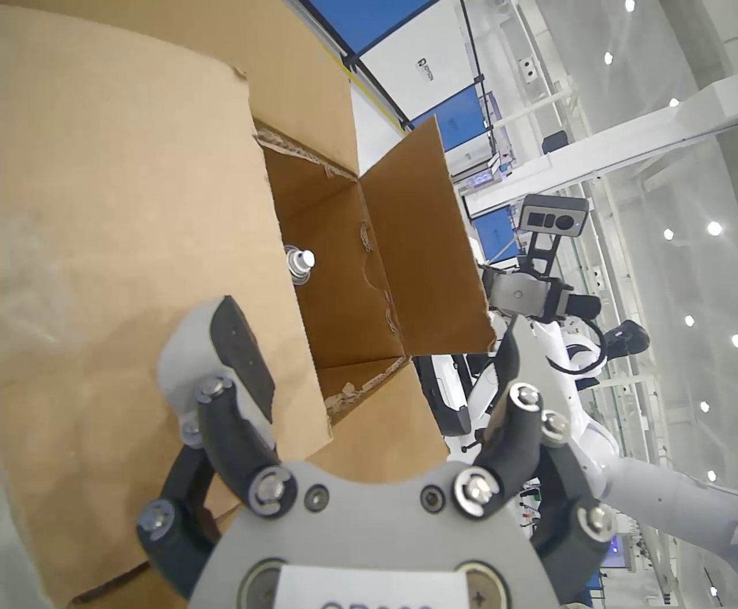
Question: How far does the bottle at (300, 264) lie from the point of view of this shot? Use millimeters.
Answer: 281 millimeters

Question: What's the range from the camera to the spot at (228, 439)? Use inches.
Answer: 2.6 inches

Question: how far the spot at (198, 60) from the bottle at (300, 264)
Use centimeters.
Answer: 16.9 centimeters

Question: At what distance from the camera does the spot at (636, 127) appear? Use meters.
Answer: 4.660 meters

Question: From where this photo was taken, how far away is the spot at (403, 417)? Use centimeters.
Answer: 26.5 centimeters

